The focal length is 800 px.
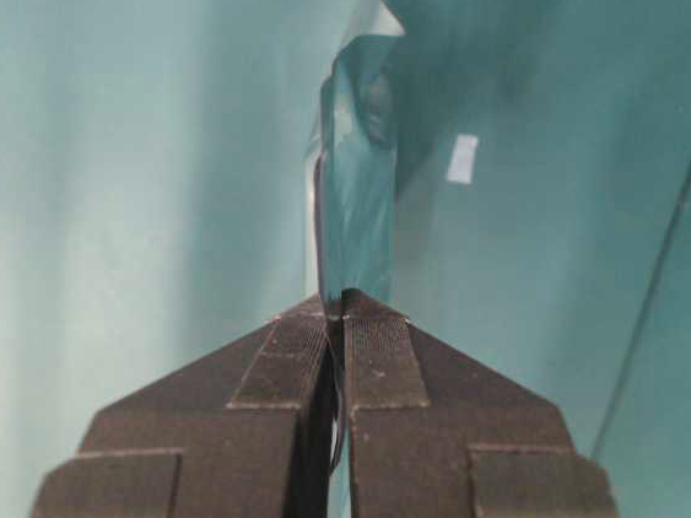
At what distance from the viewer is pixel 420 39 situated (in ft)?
0.949

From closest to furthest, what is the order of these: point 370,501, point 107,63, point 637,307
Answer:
point 370,501 → point 107,63 → point 637,307

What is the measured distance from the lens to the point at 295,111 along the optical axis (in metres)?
0.299

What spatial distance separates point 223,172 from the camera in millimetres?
308

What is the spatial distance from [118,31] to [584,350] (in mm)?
226

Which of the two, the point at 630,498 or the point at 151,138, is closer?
the point at 151,138

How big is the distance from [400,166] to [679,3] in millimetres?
115

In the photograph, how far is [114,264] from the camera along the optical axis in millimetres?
322

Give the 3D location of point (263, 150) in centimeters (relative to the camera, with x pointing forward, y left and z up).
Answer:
(30.4, 3.1, 4.1)

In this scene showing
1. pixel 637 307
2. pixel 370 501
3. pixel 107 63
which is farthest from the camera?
pixel 637 307

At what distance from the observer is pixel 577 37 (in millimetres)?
290

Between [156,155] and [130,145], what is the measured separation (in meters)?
0.010

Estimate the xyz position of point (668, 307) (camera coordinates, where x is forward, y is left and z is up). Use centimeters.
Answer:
(33.4, -13.6, -2.0)

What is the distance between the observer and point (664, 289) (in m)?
0.331

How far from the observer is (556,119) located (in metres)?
0.302

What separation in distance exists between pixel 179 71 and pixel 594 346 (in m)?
0.203

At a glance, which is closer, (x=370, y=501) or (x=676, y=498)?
(x=370, y=501)

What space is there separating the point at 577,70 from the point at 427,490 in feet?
0.825

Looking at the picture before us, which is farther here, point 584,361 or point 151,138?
point 584,361

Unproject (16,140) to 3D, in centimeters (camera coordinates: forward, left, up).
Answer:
(30.2, 12.3, 4.4)

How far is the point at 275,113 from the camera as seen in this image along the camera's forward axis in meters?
0.299

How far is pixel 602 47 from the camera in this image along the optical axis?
29.2cm

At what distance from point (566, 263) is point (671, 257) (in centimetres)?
4.3
